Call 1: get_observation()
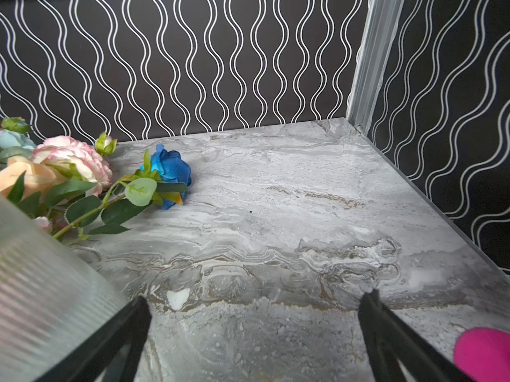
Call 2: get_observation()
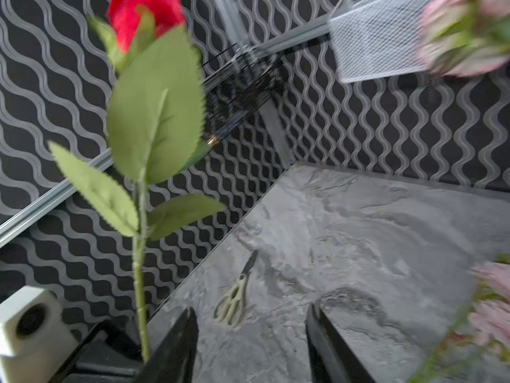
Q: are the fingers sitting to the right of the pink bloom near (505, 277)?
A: no
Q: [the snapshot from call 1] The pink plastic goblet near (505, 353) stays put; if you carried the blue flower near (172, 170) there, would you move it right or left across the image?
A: right
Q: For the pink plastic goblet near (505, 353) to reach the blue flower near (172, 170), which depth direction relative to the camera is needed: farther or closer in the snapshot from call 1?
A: farther
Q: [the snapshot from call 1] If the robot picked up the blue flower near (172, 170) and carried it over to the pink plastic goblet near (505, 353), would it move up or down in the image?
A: down
